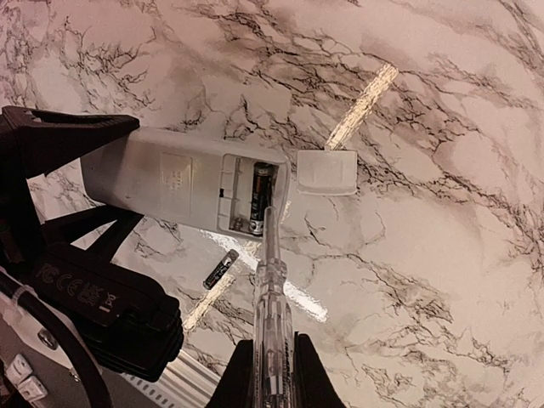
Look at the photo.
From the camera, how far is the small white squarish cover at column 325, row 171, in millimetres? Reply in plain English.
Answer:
Maybe 234 mm.
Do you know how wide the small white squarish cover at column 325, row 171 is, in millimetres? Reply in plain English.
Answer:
Just about 49 mm.
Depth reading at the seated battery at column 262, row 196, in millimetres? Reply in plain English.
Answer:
The depth is 156 mm.
